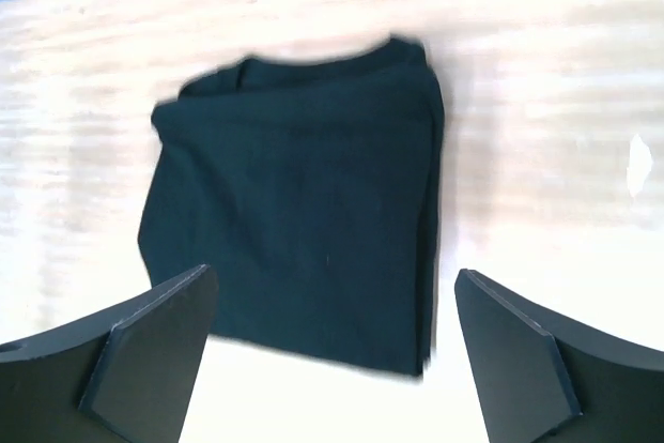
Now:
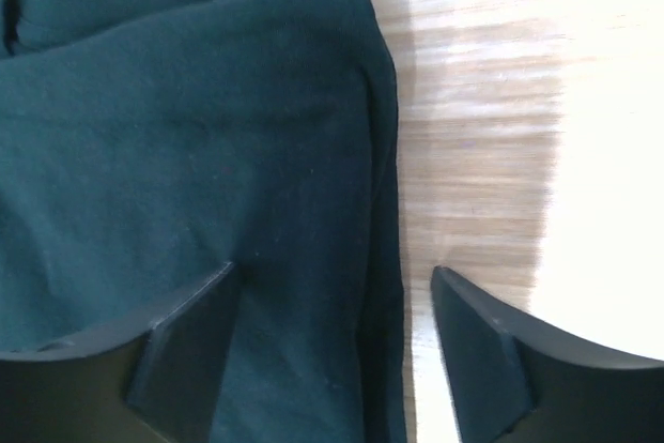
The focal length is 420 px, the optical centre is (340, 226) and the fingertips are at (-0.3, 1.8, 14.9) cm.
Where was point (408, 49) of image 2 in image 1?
[451, 106]
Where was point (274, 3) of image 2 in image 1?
[395, 80]
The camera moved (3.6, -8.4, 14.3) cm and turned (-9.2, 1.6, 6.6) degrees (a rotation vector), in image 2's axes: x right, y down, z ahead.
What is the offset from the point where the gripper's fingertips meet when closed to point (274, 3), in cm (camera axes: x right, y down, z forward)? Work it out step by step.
In image 1: (395, 80)
Lens distortion: small
Without the rotation = (395, 80) rotated by (9.2, -1.6, -6.6) degrees = (364, -5)
Disparity in x = 364 - 274 = 90 px
Pixels from centre = 364 - 340 = 24 px
Depth = (focal length × move right - pixels from centre × move ahead) / disparity = (420 × 3.6 - 24 × 14.3) / 90 = (1512 - 343.2) / 90 = 1168.8 / 90 = 13.0 cm
Right of the camera = (x - centre x) × depth / focal length = (274 - 340) × 13.0 / 420 = -2.0 cm
Down from the camera = (y - centre y) × depth / focal length = (3 - 226) × 13.0 / 420 = -6.9 cm
From the fingertips = (right, down, depth) - fingertips = (-2.0, -6.9, 13.0) - (-0.3, 1.8, 14.9) = (-1.7, -8.7, -1.9) cm
Between the fingers? no
